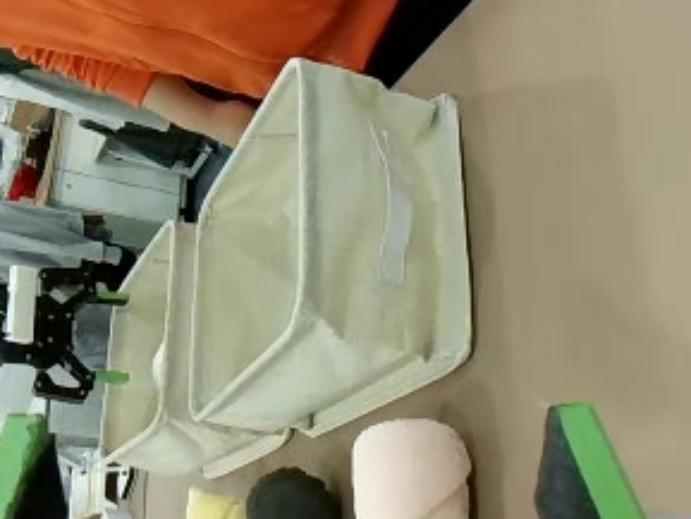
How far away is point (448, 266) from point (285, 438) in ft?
1.062

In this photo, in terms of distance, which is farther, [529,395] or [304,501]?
[304,501]

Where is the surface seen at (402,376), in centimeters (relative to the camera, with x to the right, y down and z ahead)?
(4.2, 8.5, 62.3)

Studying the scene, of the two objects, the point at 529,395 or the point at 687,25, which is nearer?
the point at 687,25

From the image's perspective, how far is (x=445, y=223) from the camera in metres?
0.612

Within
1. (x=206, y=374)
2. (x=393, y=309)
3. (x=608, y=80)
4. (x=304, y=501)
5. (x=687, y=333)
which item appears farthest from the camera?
(x=206, y=374)

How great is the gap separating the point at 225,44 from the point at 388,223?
1.085 feet

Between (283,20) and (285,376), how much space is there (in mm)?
370

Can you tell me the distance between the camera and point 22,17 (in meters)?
0.795

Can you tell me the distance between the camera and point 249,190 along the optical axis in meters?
0.818

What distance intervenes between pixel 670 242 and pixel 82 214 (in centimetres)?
268.0

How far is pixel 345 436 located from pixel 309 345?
19.9cm

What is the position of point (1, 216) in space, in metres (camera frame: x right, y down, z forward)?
(-1.124, -0.132, 2.683)

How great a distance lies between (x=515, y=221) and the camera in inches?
22.45

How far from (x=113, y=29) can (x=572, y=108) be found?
0.481m

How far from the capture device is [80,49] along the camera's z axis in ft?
2.800

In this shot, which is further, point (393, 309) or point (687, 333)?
point (393, 309)

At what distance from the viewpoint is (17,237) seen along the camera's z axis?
266.2 centimetres

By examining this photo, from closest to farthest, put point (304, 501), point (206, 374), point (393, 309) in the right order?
point (393, 309)
point (304, 501)
point (206, 374)

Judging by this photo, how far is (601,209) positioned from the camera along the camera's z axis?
1.614ft

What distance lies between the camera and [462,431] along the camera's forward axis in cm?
58.5

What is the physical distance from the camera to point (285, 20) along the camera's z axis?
31.91 inches

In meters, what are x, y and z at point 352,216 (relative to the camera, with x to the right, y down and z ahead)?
(0.005, -0.028, 0.574)
